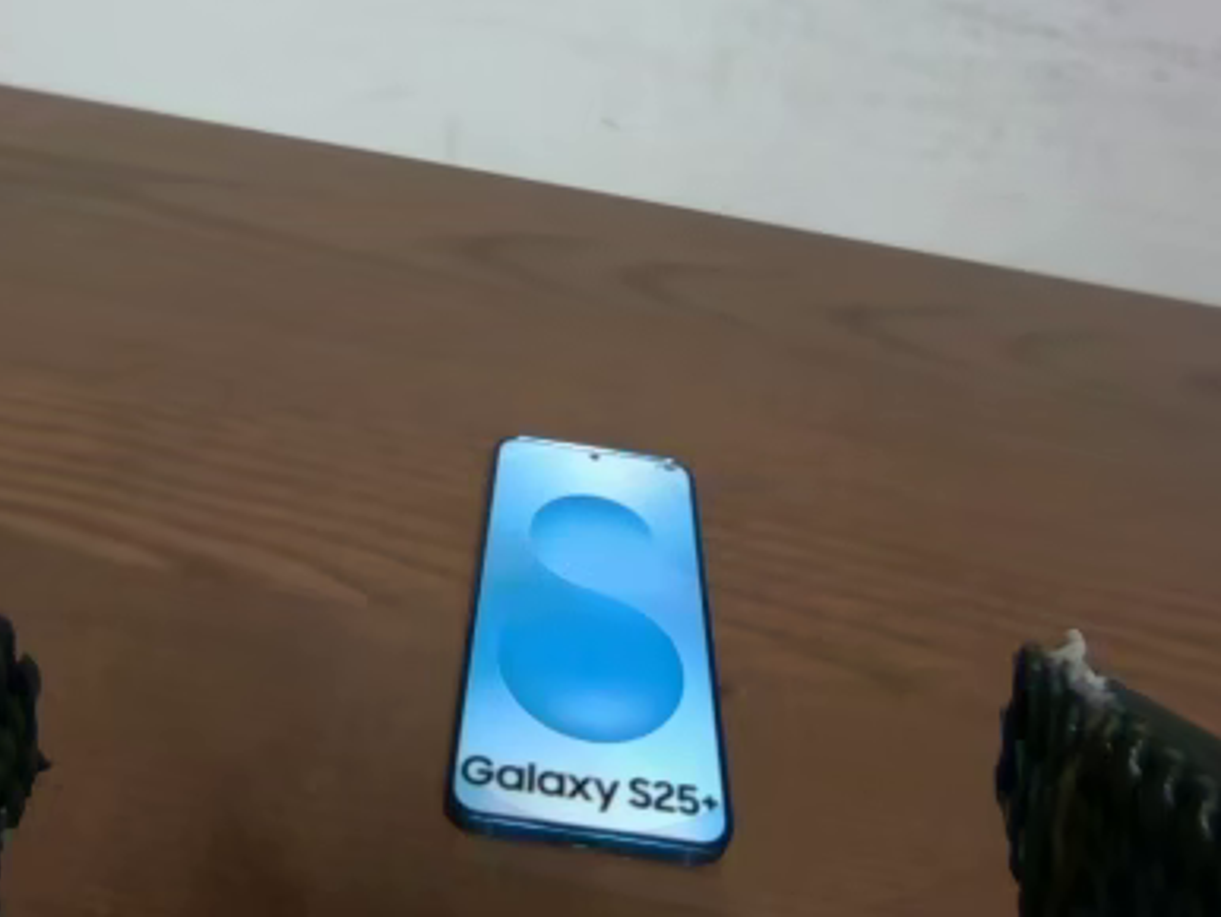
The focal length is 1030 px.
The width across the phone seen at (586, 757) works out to 0.073 m.
